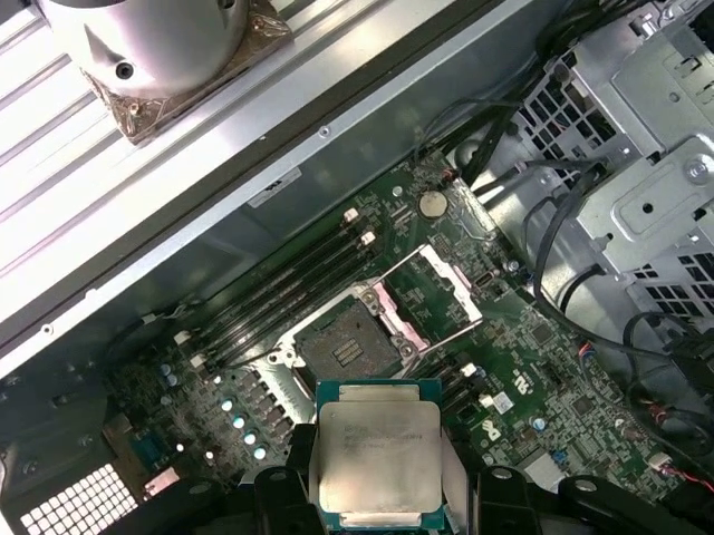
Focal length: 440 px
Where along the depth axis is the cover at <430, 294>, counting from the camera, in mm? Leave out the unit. 323
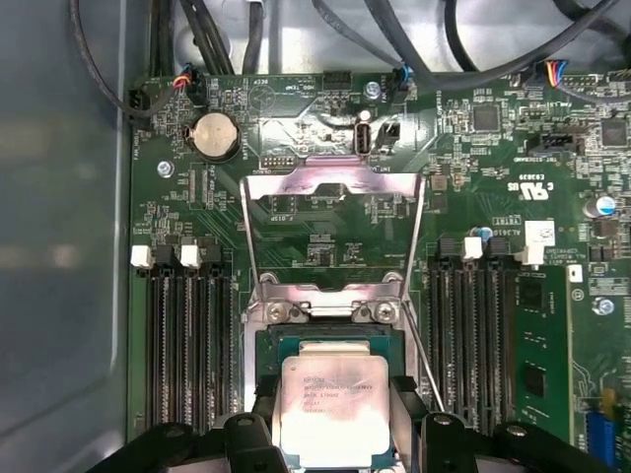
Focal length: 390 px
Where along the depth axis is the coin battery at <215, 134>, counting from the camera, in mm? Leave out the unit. 173
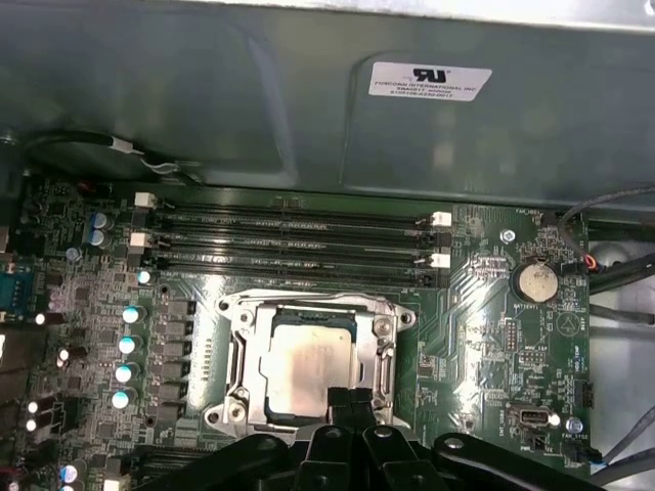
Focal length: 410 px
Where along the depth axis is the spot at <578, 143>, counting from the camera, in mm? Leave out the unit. 137
